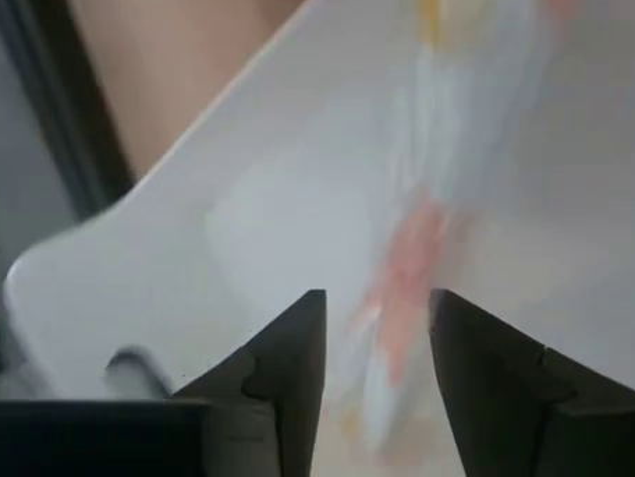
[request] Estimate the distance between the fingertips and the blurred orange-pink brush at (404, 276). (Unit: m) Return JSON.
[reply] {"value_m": 0.049}
